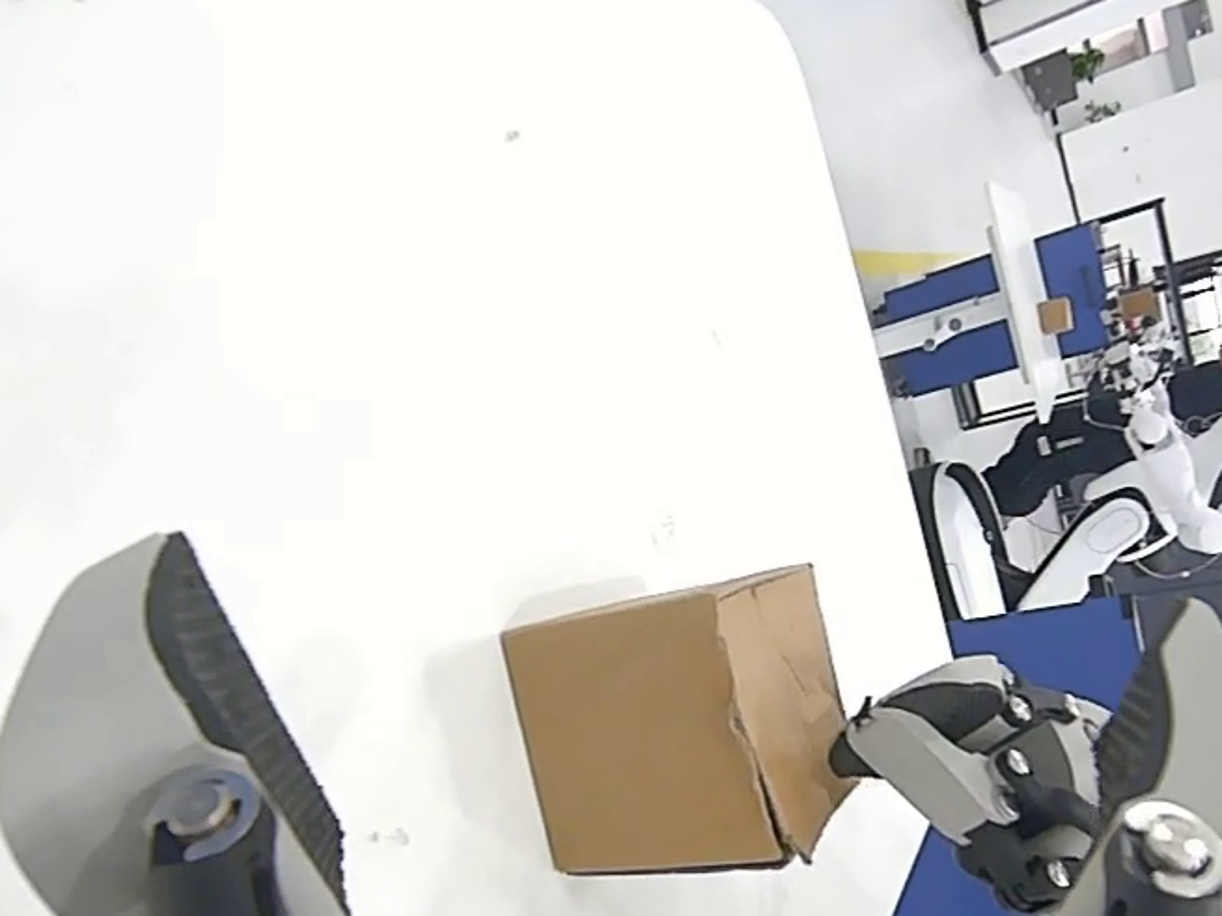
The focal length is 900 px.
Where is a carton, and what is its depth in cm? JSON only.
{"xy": [635, 732], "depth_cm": 27.2}
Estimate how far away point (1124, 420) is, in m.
2.54
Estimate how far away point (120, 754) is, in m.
0.08
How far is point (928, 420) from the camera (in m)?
3.57
